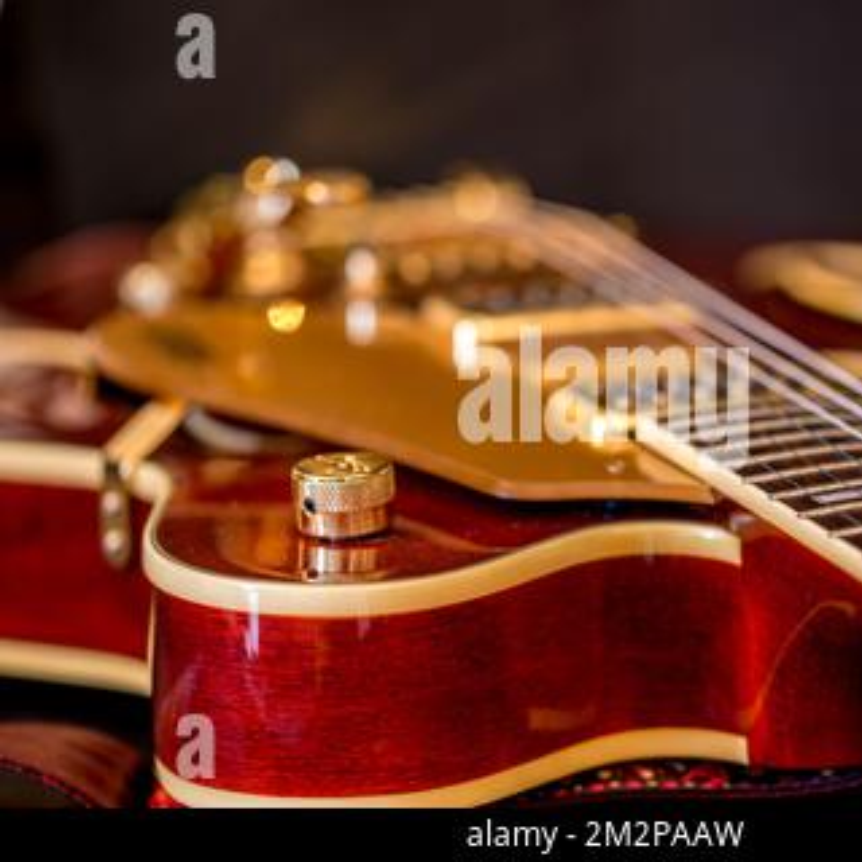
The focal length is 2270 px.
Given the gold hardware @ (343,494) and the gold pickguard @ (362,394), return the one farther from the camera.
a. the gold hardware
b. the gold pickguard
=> b
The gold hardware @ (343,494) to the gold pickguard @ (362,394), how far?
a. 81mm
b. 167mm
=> a
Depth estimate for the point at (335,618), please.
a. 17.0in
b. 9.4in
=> a
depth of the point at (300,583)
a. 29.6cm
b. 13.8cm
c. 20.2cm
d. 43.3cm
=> d
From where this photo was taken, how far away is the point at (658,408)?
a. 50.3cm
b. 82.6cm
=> a
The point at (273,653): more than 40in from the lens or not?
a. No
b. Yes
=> a
